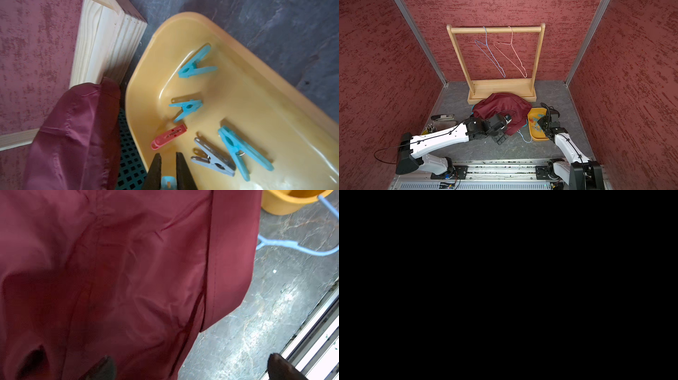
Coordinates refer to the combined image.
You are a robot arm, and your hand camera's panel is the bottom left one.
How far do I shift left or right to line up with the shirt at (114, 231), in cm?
6.9 centimeters to the left, roughly.

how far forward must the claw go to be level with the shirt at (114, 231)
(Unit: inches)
Roughly 3.1 inches.

